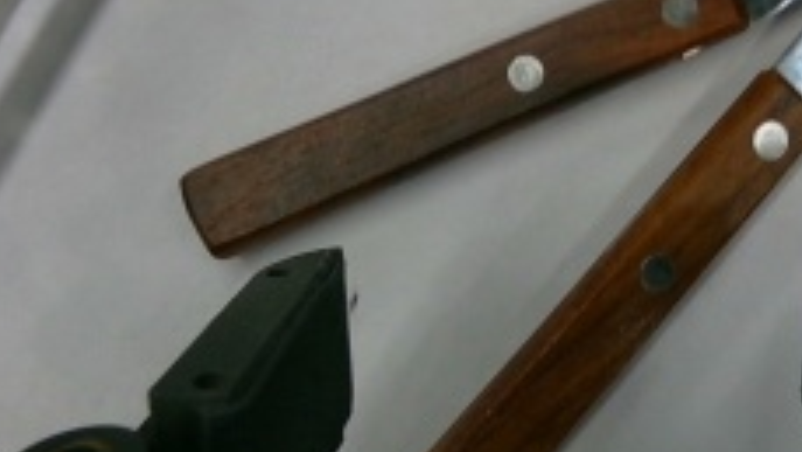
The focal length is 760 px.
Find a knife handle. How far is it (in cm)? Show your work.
Location: (520, 418)
Opposite edges: (571, 288), (639, 348)
Size in the image = √((639 - 571)² + (348 - 288)²) = 91 px
Actual size ≈ 1.5 cm
Distance from the camera = focal length · actual size / size in the image = 760 · 1.5 / 91 = 12.5 cm
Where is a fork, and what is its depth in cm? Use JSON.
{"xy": [257, 187], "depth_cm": 12.8}
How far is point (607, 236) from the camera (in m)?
0.133
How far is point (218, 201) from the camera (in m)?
0.128
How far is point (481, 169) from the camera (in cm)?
13.3
